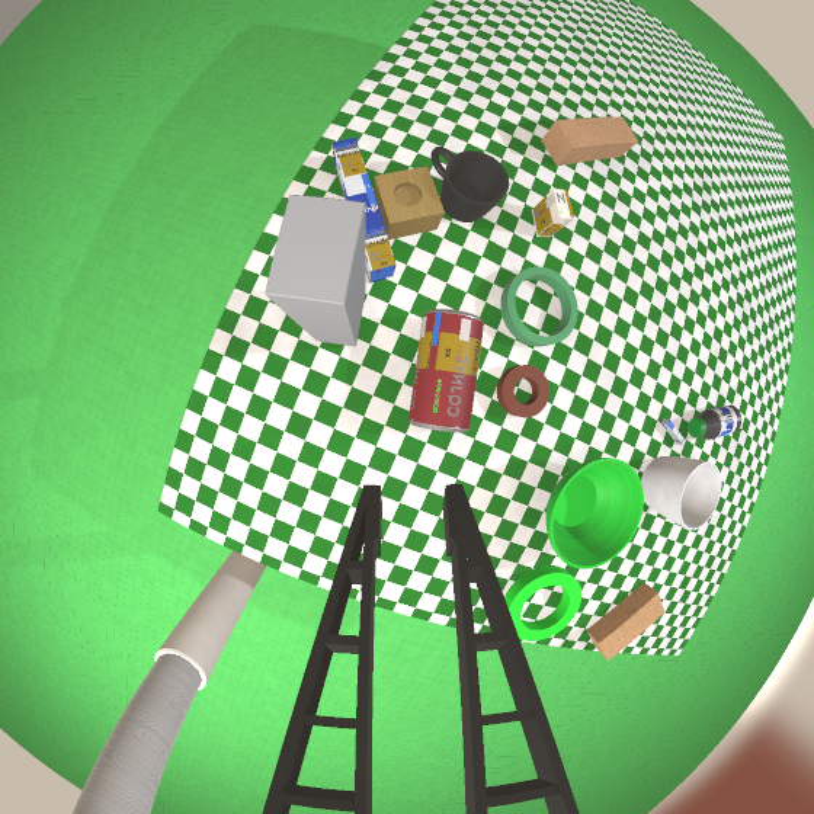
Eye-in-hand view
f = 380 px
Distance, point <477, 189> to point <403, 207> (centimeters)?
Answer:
12.5
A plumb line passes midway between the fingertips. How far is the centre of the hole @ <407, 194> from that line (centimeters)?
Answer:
24.6
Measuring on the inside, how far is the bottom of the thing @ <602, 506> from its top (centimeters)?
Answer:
6.2
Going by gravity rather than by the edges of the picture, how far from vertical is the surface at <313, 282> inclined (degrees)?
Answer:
90
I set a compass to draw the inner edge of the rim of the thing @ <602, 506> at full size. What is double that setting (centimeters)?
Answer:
13.3
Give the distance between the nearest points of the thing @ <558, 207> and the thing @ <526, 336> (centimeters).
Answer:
5.1
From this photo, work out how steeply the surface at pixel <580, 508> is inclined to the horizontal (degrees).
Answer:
0
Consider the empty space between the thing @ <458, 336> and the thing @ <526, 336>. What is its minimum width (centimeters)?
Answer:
4.0
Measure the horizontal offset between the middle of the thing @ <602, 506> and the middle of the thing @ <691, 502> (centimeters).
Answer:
15.9
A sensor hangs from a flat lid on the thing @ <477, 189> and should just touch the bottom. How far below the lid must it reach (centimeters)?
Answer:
6.3
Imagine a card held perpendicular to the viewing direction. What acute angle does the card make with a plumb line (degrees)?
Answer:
83
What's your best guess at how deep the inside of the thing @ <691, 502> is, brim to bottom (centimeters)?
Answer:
9.0
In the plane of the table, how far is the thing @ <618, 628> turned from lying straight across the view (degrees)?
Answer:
33
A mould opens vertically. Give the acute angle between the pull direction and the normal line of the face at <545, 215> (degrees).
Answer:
90
